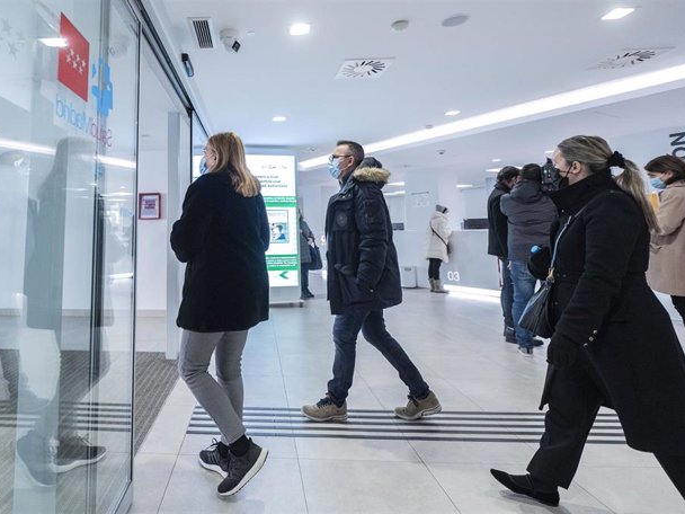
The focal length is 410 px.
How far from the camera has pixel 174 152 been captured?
149 inches

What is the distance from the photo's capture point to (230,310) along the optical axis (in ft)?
5.40

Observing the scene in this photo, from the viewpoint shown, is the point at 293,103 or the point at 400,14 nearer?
the point at 400,14

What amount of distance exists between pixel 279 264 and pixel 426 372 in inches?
146

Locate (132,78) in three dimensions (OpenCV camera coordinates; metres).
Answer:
(-0.91, -0.78, 1.81)

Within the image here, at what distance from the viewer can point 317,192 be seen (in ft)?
38.5

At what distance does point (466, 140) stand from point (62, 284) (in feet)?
21.7

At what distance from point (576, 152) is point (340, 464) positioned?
1.66m

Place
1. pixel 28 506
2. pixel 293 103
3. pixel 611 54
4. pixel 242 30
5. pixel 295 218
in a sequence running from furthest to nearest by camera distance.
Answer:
pixel 295 218, pixel 293 103, pixel 611 54, pixel 242 30, pixel 28 506

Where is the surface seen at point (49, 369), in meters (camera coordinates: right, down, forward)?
(-0.82, 0.31, 1.16)

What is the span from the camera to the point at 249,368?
133 inches

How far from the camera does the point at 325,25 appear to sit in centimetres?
338

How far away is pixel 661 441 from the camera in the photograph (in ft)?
4.12

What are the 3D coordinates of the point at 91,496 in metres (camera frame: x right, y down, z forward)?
(-0.84, 0.80, 1.40)

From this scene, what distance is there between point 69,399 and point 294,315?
15.3 feet

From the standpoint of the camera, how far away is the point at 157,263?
5713 mm

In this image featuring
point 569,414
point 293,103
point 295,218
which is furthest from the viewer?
point 295,218

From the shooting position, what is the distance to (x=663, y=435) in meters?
1.25

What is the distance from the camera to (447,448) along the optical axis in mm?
2087

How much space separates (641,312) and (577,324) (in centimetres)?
20

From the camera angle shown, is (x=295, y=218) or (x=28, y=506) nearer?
(x=28, y=506)

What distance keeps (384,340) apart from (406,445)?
0.54 m

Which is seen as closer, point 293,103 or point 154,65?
point 154,65
